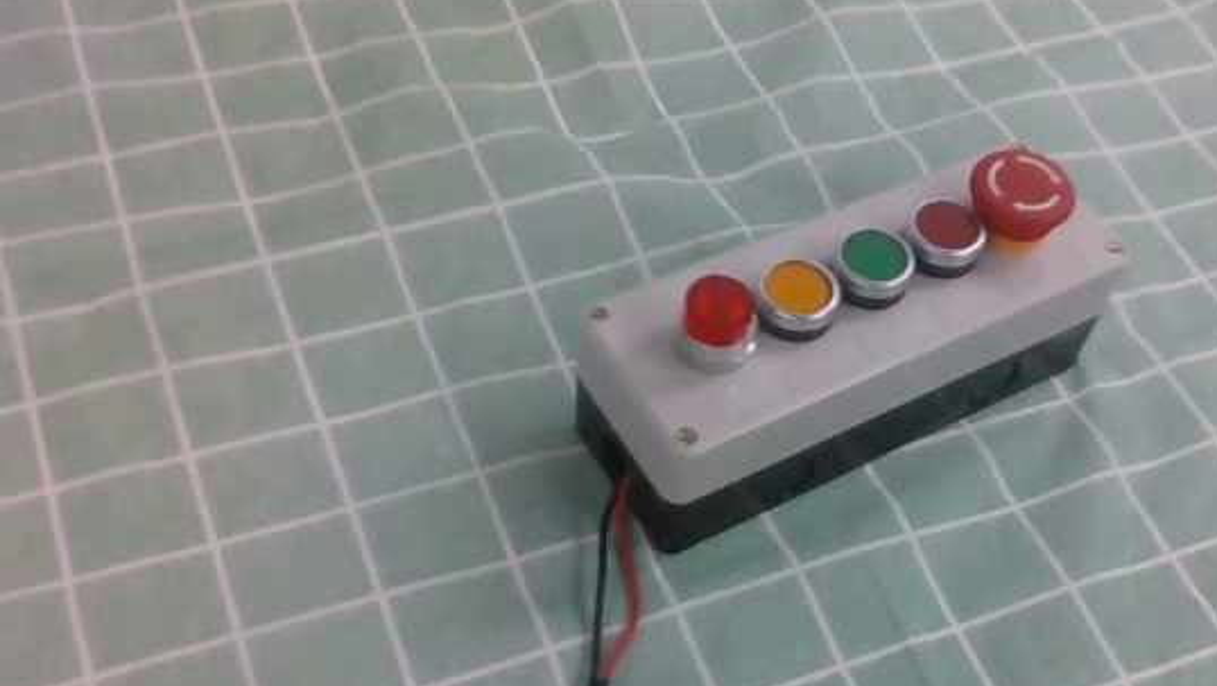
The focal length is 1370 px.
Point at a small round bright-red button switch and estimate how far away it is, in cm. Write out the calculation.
Position in the image: (1023, 191)
Endpoints: (979, 217), (1061, 169)
Span in the image = √((1061 − 979)² + (217 − 169)²) = 95 px
Actual span ≈ 3.7 cm
Distance from the camera = focal length × actual span ÷ span in the image = 1370 × 3.7 ÷ 95 = 53.4 cm
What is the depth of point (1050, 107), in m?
0.65
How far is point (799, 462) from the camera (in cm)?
49.4
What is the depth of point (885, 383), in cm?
48.2
